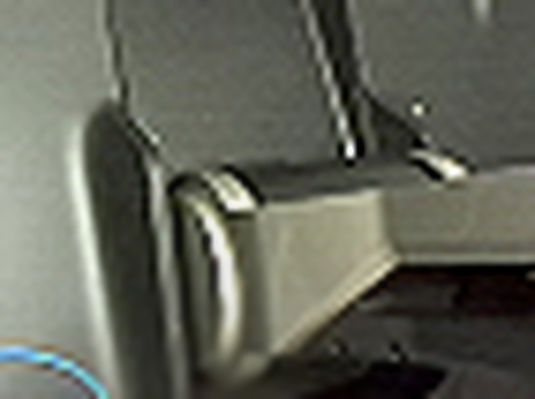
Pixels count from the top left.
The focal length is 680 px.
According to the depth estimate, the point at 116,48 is 0.427 m from the camera.
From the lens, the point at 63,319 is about 0.371 m away.
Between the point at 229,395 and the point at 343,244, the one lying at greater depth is the point at 229,395.
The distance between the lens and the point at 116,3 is 0.477 m.
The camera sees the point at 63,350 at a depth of 0.367 m.
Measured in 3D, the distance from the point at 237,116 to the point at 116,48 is 0.105 m.
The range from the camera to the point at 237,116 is 0.495 m.
